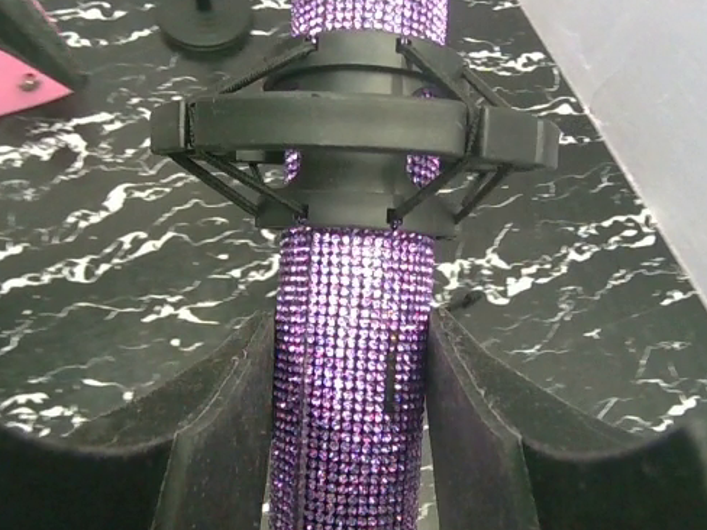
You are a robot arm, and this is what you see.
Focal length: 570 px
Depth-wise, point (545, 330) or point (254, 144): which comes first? Point (254, 144).
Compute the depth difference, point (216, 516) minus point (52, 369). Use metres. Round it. -0.41 meters.
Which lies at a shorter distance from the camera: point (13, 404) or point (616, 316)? Point (13, 404).
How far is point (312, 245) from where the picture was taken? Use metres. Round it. 0.12 meters.
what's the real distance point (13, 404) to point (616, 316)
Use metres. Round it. 0.55 meters.
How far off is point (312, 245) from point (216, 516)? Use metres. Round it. 0.06 meters.
